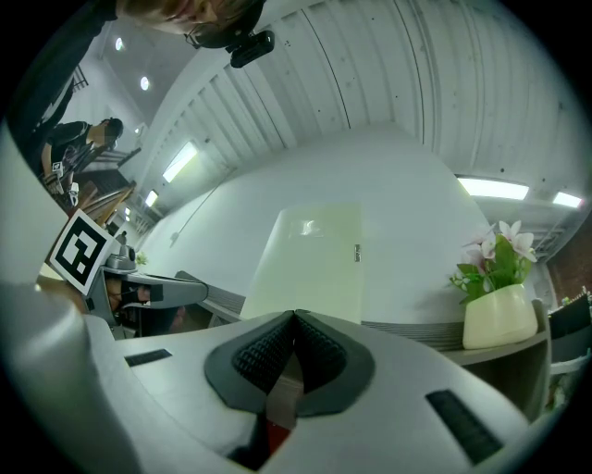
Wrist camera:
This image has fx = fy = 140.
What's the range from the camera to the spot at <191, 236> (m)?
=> 0.936 m
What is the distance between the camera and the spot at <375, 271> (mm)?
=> 311 mm
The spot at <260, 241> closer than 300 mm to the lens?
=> No
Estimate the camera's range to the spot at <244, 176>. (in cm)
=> 127.4 cm
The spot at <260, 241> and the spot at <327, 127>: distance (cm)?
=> 136.1 cm
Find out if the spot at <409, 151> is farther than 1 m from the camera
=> No
